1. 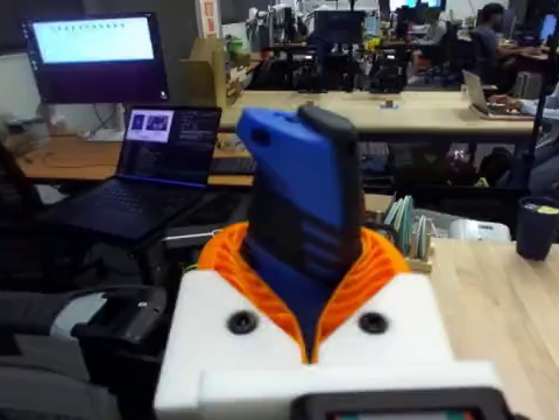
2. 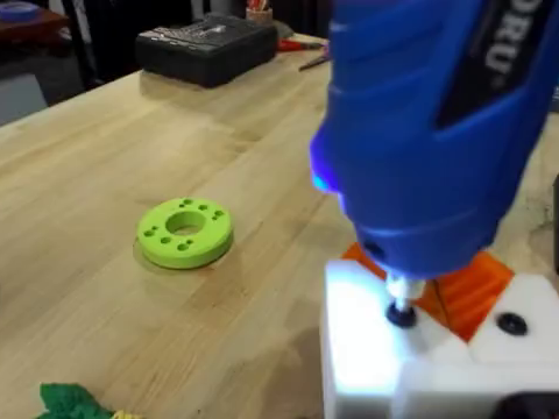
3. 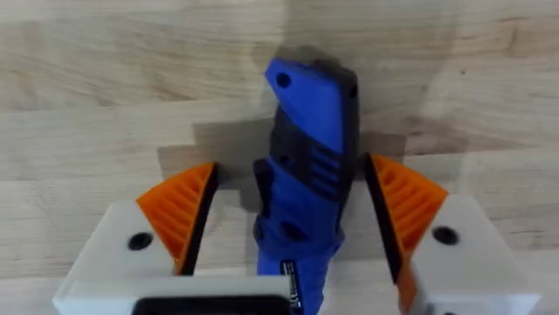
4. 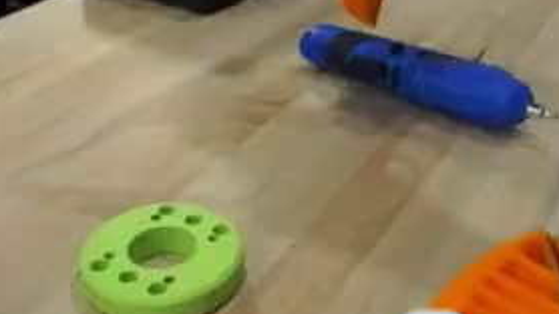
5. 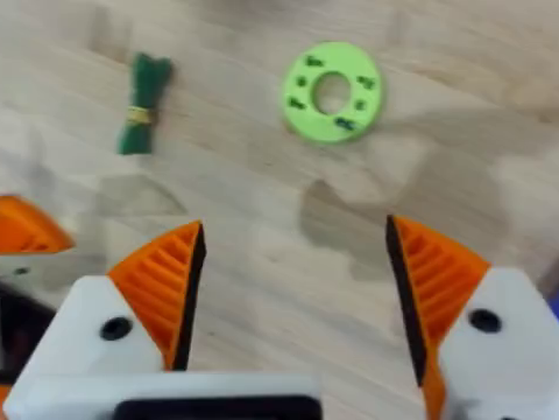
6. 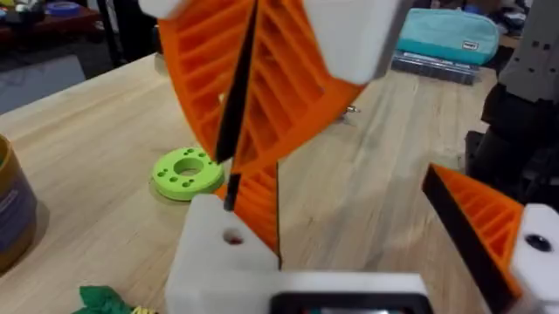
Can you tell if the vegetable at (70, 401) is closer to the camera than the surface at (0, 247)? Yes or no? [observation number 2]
yes
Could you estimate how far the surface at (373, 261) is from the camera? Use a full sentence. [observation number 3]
Looking through the camera, the surface at (373, 261) is about 25 centimetres away.
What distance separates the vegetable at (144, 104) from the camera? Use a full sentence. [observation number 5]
The distance from the camera to the vegetable at (144, 104) comes out to 42 centimetres.
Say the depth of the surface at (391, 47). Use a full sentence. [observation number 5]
The distance between the lens and the surface at (391, 47) is 38 centimetres.
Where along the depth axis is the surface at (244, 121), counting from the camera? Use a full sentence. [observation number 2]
The surface at (244, 121) has a depth from the camera of 64 centimetres.
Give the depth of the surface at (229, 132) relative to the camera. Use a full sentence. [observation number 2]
The depth of the surface at (229, 132) is 61 centimetres.
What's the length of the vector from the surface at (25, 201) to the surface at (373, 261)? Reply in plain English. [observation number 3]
Straight-line distance, the surface at (25, 201) to the surface at (373, 261): 25 centimetres.
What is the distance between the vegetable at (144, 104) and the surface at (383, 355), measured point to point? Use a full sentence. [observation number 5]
The direct distance between the vegetable at (144, 104) and the surface at (383, 355) works out to 34 centimetres.
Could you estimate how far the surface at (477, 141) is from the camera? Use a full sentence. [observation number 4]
The range from the camera to the surface at (477, 141) is 55 centimetres.
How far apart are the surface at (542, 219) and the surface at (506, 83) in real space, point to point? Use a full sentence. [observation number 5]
A string stretched from the surface at (542, 219) to the surface at (506, 83) would measure 12 centimetres.
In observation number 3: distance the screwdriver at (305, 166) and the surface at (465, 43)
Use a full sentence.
The vector from the screwdriver at (305, 166) to the surface at (465, 43) has a length of 11 centimetres.
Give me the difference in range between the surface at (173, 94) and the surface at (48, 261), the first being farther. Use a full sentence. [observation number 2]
The surface at (173, 94) sits deeper in the scene than the surface at (48, 261), by 31 centimetres.
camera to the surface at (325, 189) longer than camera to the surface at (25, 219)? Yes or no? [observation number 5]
yes
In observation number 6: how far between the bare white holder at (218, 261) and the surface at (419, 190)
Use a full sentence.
A string stretched from the bare white holder at (218, 261) to the surface at (419, 190) would measure 39 centimetres.
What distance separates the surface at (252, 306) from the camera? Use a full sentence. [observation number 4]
From where the picture was taken, the surface at (252, 306) is about 40 centimetres away.
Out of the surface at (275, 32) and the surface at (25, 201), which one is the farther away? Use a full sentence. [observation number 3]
Of the surface at (275, 32) and the surface at (25, 201), the more remote from the camera is the surface at (25, 201).
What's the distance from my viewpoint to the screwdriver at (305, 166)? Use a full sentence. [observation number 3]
Relative to the camera, the screwdriver at (305, 166) sits at a depth of 16 centimetres.
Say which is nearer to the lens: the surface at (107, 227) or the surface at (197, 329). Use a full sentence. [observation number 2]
Between the surface at (107, 227) and the surface at (197, 329), the one closer to the camera is the surface at (197, 329).
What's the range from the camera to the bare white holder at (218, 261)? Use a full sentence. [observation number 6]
The bare white holder at (218, 261) sits 10 centimetres from the camera.
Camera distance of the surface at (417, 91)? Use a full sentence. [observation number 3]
In camera coordinates, the surface at (417, 91) has a depth of 19 centimetres.
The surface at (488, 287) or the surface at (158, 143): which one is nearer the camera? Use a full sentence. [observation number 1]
Comparing the surface at (488, 287) with the surface at (158, 143), the nearer to the camera is the surface at (488, 287).
